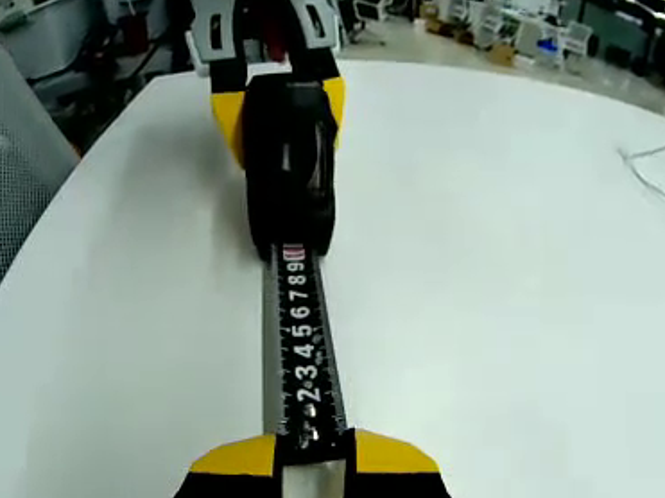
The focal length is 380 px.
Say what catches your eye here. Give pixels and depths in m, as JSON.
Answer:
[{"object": "case", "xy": [287, 160], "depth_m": 0.174}, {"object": "blade", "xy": [302, 348], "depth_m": 0.141}]

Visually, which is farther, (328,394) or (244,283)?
(244,283)

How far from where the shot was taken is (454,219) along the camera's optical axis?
23.5cm

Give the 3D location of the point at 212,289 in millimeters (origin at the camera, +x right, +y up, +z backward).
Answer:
(-59, -20, -181)

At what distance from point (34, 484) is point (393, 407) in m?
0.15

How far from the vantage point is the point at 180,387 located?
0.462ft

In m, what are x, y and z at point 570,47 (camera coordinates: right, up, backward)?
(2.792, 2.309, -3.296)

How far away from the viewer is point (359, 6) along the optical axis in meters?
3.29

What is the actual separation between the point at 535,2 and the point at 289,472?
5689mm

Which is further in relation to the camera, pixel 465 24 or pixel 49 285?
pixel 465 24

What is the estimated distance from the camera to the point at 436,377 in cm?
15.3

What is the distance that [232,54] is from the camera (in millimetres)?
202

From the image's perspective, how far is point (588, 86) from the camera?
2969 millimetres

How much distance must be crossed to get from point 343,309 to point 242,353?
0.05 m

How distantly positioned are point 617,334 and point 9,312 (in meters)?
0.35

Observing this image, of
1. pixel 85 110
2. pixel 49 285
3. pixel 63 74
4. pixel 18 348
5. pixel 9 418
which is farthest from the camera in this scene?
pixel 85 110

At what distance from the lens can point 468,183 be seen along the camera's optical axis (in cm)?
26.9

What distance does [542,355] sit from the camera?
162mm
